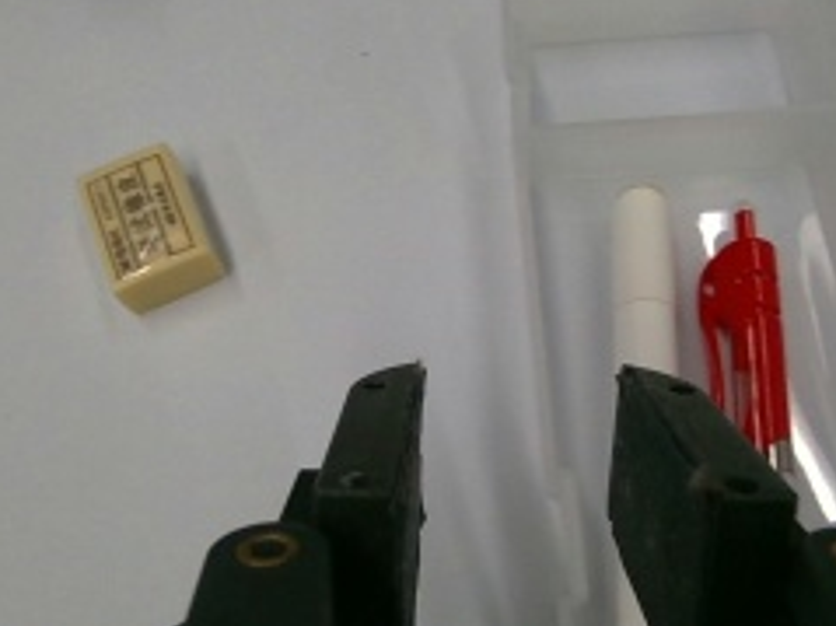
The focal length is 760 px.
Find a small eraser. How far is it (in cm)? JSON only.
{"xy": [162, 260], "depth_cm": 16.4}
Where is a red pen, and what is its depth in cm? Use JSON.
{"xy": [739, 319], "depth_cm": 15.3}
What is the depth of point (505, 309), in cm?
16.8
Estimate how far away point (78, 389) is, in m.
0.168
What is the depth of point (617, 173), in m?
0.178
